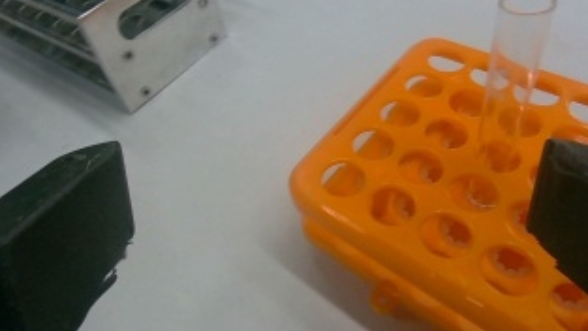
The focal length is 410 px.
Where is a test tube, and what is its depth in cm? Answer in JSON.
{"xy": [525, 8], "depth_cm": 12.1}
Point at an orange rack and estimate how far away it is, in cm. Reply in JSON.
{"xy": [412, 211], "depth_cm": 15.5}
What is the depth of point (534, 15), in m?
0.12
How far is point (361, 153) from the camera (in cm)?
17.6
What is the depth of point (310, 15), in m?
0.33
